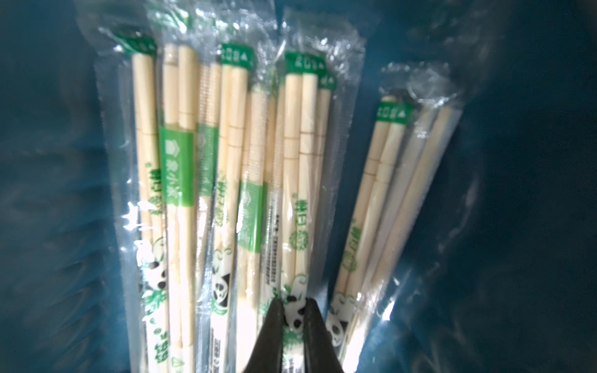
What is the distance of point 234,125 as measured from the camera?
0.072 meters

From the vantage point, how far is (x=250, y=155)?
7.5 cm

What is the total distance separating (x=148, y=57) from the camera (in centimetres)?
6.9

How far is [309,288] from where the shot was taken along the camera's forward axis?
0.300 feet

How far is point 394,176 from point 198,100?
73 millimetres

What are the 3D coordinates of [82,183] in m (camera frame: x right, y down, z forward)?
(-0.076, -0.001, 0.076)

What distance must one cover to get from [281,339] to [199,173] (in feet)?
0.204

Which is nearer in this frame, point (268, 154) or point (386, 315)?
point (268, 154)

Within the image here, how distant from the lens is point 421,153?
0.071m

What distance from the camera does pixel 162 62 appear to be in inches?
2.74

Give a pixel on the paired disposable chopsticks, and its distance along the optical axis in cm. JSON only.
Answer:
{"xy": [232, 161], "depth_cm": 7.5}

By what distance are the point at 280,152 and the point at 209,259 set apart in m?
0.054

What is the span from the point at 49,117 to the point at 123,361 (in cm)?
12.8

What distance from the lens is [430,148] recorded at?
0.071 m

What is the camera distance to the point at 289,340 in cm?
8.5

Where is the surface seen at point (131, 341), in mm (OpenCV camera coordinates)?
(-88, 79, 115)

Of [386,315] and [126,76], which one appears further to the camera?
[386,315]
